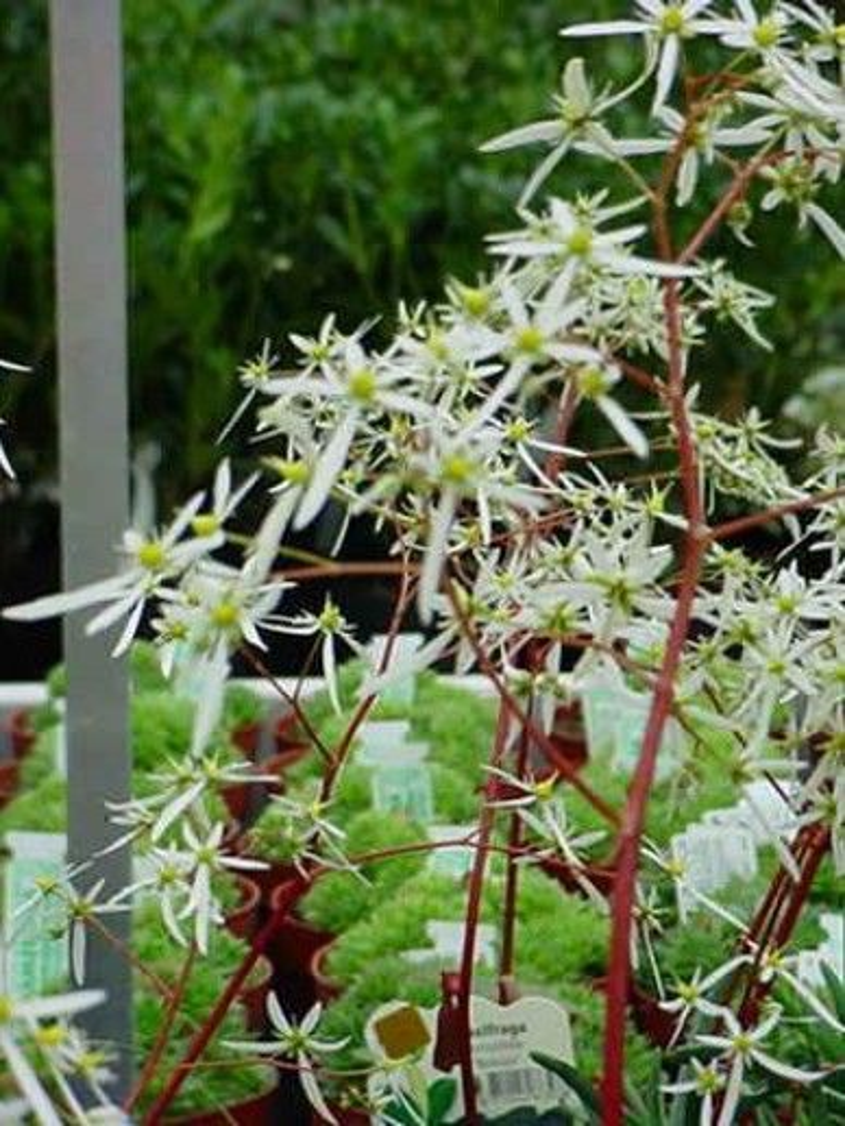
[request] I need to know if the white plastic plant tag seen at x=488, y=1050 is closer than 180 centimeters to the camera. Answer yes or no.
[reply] yes
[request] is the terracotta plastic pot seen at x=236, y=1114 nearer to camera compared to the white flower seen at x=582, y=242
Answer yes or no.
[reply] no
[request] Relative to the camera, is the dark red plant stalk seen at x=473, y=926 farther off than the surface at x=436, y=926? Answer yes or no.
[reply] no
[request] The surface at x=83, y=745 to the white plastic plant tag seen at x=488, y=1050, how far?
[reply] 158 millimeters
